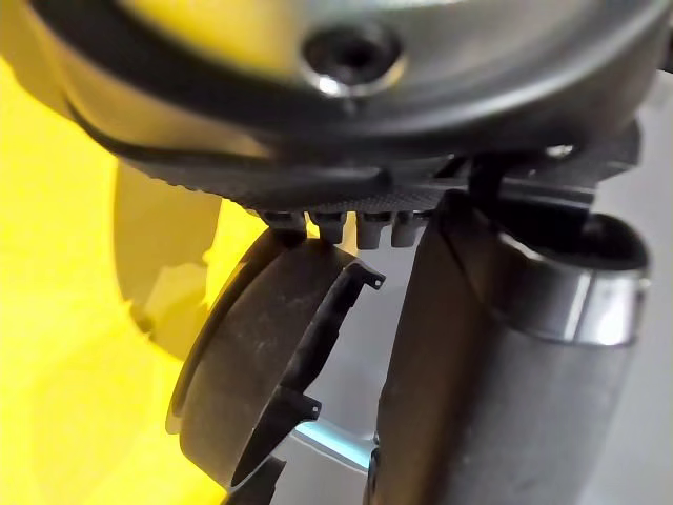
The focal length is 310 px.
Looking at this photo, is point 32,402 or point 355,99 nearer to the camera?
point 355,99

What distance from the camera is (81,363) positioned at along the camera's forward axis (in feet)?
0.307

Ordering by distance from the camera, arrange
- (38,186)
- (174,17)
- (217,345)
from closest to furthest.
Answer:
(174,17) → (38,186) → (217,345)

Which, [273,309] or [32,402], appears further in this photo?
[273,309]

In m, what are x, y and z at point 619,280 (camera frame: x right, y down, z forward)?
(0.038, 0.002, 0.044)

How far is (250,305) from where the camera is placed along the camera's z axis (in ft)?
0.436

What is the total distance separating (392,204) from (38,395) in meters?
0.111

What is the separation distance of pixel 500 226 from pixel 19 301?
4.12 inches

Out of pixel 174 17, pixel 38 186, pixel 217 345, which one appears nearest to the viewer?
pixel 174 17

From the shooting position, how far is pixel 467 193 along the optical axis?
6.5 centimetres

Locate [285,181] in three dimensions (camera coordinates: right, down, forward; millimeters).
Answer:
(-13, -17, 62)

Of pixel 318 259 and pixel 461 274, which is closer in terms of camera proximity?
pixel 461 274

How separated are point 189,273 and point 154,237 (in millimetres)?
25

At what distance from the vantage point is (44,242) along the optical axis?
7.2 cm

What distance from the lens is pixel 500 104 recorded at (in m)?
0.043

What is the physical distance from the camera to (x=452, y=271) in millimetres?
60

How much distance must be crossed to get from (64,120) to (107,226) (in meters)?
0.028

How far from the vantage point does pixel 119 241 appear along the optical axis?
0.089m

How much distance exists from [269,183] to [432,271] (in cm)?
3.9

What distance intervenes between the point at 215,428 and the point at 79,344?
6.5cm

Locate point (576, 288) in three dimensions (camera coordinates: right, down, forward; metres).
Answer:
(0.032, 0.003, 0.044)

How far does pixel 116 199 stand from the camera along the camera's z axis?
8.3cm

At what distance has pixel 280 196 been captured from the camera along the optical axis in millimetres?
74
